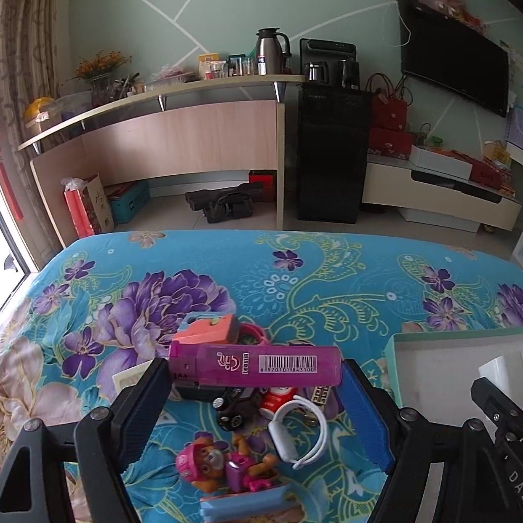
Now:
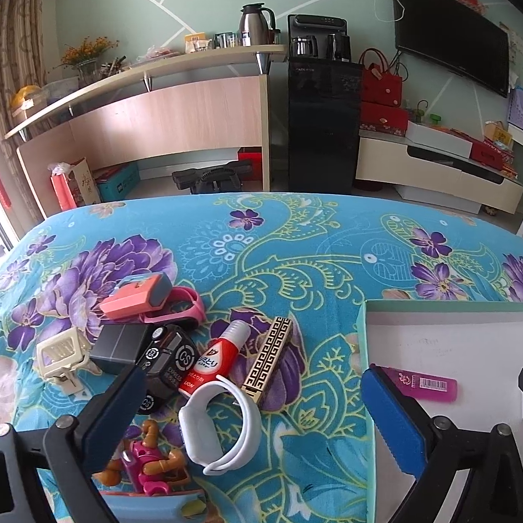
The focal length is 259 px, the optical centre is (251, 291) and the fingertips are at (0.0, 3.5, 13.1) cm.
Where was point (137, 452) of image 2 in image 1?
[237, 461]
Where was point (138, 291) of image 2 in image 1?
[216, 329]
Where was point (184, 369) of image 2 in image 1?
[264, 392]
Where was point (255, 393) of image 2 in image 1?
[321, 407]
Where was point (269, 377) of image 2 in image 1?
[328, 395]
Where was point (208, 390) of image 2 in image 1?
[288, 407]
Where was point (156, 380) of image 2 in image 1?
[247, 403]
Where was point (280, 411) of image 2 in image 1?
[335, 419]
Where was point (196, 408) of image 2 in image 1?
[279, 422]
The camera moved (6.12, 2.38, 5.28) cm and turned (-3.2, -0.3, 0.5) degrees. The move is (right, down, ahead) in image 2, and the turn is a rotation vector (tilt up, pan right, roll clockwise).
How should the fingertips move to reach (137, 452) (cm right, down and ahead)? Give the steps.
Match in image 1: (237, 461)
Lens distortion: too large to triangulate
Depth ≈ 12.4 cm
Right of the camera ≈ -7.0 cm
Down from the camera ≈ 9.9 cm
Offset = (right, down, depth) - fingertips = (-7.0, 9.9, 12.4) - (0.0, 3.5, 13.1) = (-7.0, 6.4, -0.7) cm
Is that point where the fingertips would close? no
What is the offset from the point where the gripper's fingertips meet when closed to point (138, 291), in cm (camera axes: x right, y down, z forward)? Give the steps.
Match in image 1: (216, 329)
Lens distortion: too large to triangulate
Depth ≈ 20.1 cm
Right of the camera ≈ -9.4 cm
Down from the camera ≈ 0.0 cm
Offset = (right, down, depth) - fingertips = (-9.4, 0.0, 20.1) - (0.0, 3.5, 13.1) = (-9.4, -3.5, 7.0) cm
Is that point where the fingertips would close? no
